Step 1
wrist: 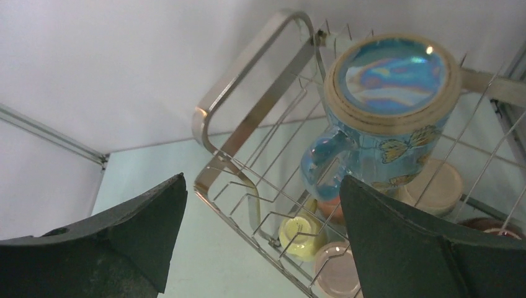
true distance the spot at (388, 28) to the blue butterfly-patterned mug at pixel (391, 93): 37.9 centimeters.
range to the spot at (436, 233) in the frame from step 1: 7.1 centimeters.
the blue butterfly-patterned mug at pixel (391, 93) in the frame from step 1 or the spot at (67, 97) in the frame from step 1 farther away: The spot at (67, 97) in the frame from step 1.
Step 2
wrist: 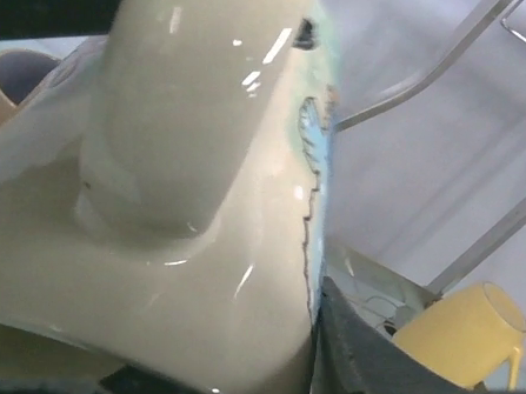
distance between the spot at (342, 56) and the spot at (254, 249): 50.3 centimeters.
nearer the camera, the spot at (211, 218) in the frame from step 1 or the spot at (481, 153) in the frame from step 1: The spot at (481, 153) in the frame from step 1.
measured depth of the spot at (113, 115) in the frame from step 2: 7.8 centimeters.
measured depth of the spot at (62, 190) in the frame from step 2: 9.4 centimeters.
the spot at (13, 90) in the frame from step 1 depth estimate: 64.6 centimeters.
